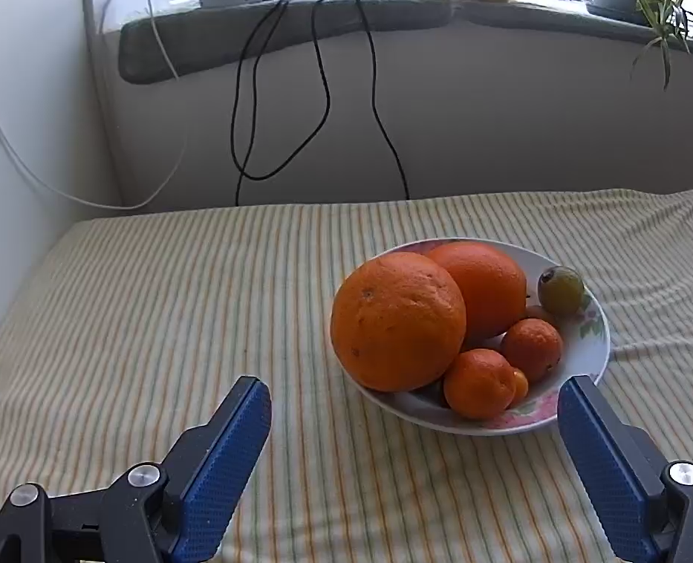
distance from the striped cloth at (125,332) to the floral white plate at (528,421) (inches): 11.4
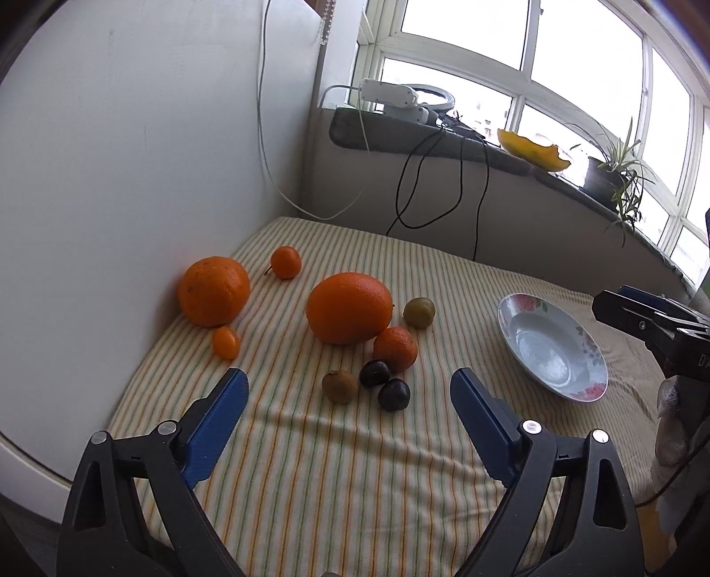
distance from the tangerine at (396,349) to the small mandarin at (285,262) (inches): 6.2
